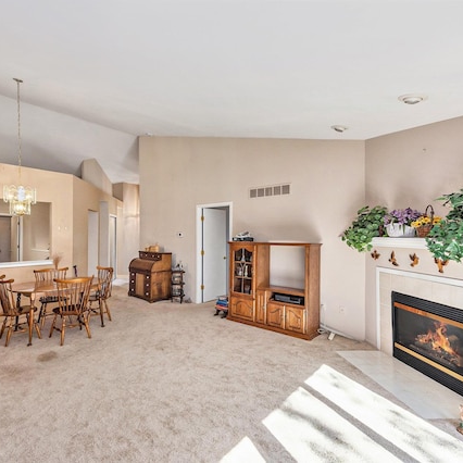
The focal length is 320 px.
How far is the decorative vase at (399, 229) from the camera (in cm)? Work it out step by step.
Edge pixels: (385, 230), (415, 230)
Real size ≈ 32.3 cm
Size in pixels = 415 - 385 = 30 px
Depth = focal length · real size / size in pixels = 320 · 32.3 / 30 = 344.5 cm
